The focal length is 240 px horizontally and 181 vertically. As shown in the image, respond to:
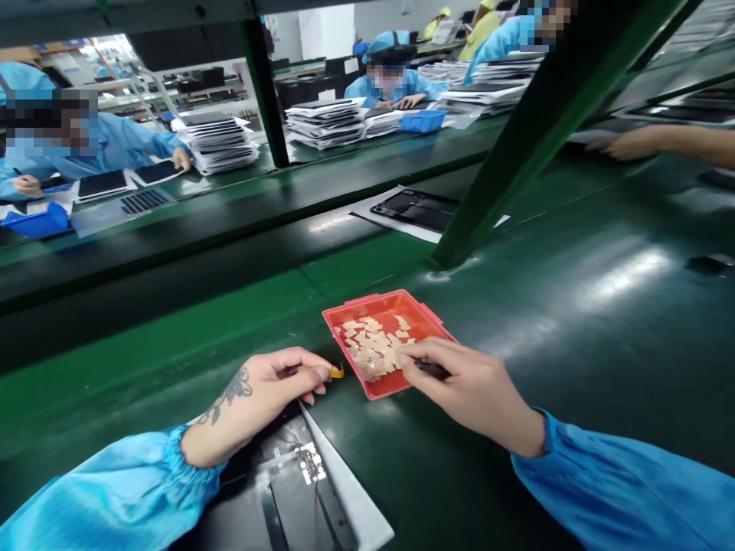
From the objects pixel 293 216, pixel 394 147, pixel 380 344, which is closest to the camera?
pixel 380 344

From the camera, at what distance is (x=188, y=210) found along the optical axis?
69.2 centimetres

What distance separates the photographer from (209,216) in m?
0.779

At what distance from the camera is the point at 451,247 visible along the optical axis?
43.5 cm

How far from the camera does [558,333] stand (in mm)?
413

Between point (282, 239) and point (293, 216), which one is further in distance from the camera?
point (293, 216)

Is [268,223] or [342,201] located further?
[342,201]

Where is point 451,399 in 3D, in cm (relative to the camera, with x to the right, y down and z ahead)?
(6.4, 13.1, 22.2)

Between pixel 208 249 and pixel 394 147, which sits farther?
pixel 394 147

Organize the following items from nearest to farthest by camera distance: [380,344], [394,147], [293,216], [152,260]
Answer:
[380,344] < [152,260] < [293,216] < [394,147]

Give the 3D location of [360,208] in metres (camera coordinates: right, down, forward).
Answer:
(-0.021, -0.223, 0.623)

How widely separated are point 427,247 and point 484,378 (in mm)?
353

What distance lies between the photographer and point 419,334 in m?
0.375

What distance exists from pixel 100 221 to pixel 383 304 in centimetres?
85.9

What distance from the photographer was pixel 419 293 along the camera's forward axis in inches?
17.28

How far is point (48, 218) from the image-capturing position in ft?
1.561

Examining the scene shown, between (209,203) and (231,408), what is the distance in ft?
2.807

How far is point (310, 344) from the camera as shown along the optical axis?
34.4 cm

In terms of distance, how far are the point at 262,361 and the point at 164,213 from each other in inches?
31.10

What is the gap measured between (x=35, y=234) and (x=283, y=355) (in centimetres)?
92.9

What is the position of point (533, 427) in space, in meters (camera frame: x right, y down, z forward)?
(0.119, 0.153, 0.226)

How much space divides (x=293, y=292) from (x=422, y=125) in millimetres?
1039

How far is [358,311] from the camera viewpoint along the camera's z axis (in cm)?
38.9
